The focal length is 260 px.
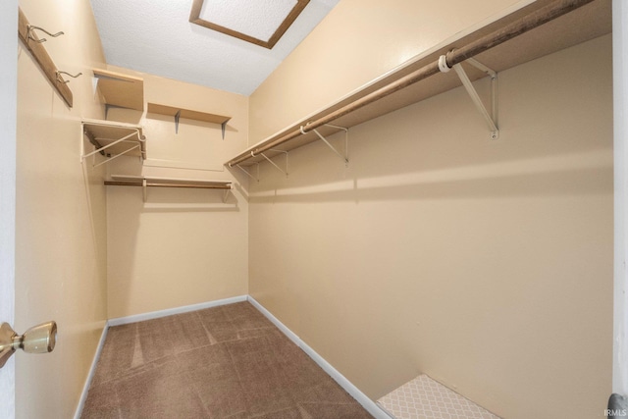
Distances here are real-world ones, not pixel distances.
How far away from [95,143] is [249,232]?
5.87 feet

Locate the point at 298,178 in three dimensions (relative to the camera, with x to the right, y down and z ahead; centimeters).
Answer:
(-14, -28, 231)

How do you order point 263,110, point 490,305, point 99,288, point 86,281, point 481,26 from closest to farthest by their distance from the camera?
point 481,26 < point 490,305 < point 86,281 < point 99,288 < point 263,110

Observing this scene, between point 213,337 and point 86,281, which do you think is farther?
point 213,337

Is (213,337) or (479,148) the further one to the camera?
(213,337)

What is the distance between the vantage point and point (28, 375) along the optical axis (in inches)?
33.4

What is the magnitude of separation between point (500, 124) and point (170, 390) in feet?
8.10

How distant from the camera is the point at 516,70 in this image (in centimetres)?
98

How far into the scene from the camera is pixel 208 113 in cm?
287

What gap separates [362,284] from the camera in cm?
165

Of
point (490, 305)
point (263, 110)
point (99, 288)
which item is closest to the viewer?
point (490, 305)

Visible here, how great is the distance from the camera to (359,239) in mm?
1673

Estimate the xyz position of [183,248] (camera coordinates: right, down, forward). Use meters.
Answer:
(-1.55, 0.46, 3.05)

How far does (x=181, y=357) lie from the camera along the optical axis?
214 centimetres

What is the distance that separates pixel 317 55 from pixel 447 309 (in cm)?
200

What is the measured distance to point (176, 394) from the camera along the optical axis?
173cm

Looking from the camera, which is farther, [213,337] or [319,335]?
[213,337]

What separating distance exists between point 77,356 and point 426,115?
2314mm

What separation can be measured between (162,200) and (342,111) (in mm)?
2507

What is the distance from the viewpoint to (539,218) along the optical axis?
918mm

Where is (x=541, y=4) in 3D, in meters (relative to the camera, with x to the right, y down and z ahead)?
(0.62, -0.56, 0.70)

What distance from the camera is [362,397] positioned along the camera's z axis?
5.37ft

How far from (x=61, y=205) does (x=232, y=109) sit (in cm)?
246
